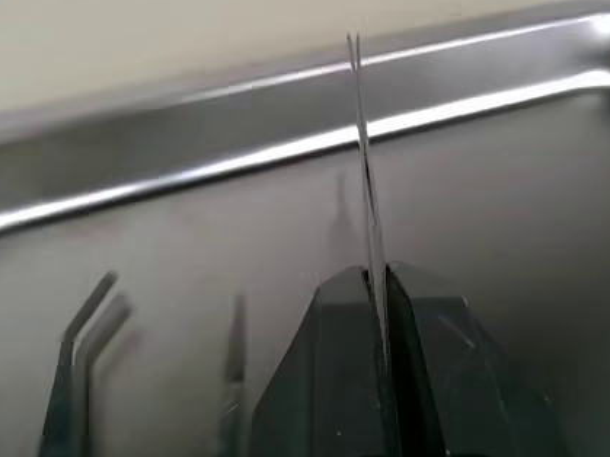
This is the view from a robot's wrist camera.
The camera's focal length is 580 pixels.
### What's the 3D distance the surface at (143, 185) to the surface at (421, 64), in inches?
Approx. 3.7 inches.

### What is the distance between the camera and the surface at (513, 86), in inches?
Approx. 7.8 inches.

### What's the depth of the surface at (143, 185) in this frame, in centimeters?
Approx. 17.1 centimeters.

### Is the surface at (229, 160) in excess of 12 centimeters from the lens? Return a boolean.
True

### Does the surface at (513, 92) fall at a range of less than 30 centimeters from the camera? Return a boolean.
True

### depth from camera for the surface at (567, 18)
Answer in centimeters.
Approx. 18.5 centimeters.

